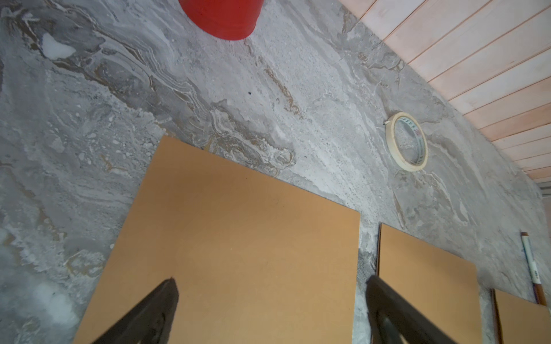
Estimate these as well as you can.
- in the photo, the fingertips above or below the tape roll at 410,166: below
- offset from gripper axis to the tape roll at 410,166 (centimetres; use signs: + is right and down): [21.6, 3.4]
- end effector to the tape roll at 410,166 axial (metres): 0.208
